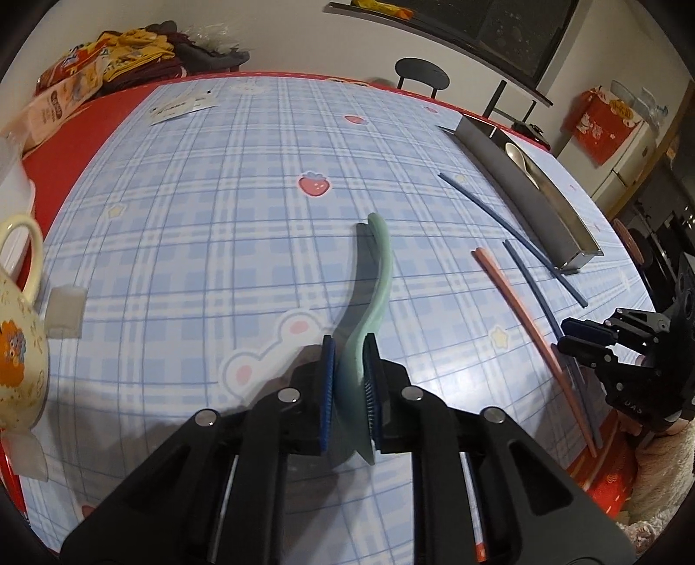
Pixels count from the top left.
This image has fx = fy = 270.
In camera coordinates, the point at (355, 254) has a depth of 17 centimetres.
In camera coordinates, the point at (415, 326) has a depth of 15 centimetres.
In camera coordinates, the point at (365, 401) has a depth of 10 centimetres.
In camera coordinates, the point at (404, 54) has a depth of 90 centimetres.
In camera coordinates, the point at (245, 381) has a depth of 11 centimetres.
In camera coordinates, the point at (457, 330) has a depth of 16 centimetres.
